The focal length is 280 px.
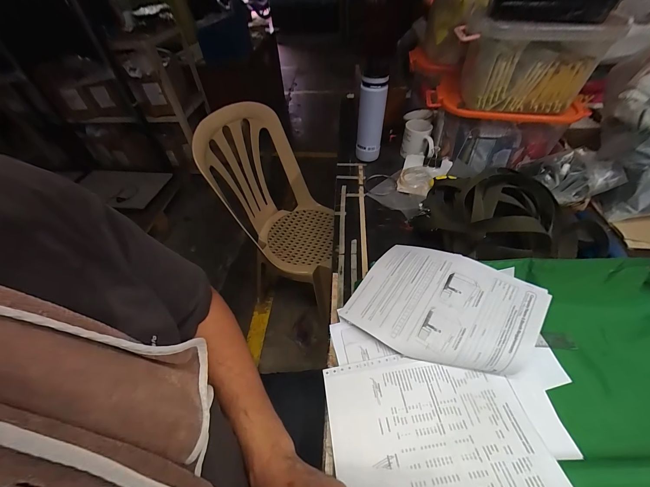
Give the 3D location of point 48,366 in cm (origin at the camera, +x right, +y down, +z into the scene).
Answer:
(-14.8, 6.6, 14.7)

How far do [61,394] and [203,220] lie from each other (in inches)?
75.31

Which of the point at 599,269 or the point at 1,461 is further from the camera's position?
the point at 599,269

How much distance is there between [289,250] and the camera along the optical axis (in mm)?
1095

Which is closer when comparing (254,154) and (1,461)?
(1,461)

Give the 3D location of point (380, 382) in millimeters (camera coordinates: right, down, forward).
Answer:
(88, 223, 438)

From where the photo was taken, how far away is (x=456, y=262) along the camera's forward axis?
0.51 m

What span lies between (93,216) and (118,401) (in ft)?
0.45

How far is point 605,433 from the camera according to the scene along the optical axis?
0.39 meters

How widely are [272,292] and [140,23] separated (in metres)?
1.89

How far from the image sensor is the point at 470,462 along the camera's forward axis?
0.36m

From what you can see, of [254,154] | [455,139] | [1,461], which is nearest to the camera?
[1,461]

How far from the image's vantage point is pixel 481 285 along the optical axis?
0.47 meters

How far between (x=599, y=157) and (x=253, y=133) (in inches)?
41.07

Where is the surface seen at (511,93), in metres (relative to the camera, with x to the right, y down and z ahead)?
(0.435, -0.349, 0.642)

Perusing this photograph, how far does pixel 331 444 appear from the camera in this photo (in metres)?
0.40

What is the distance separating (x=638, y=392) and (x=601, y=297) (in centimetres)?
15.1

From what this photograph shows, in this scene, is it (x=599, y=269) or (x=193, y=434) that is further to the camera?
(x=599, y=269)

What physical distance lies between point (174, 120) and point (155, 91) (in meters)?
0.20

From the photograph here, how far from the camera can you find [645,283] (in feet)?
1.61

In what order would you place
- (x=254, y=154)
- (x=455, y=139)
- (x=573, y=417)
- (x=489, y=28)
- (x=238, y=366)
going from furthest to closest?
(x=254, y=154), (x=455, y=139), (x=489, y=28), (x=573, y=417), (x=238, y=366)

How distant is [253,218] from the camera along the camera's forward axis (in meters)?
1.12

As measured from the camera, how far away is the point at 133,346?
0.18m
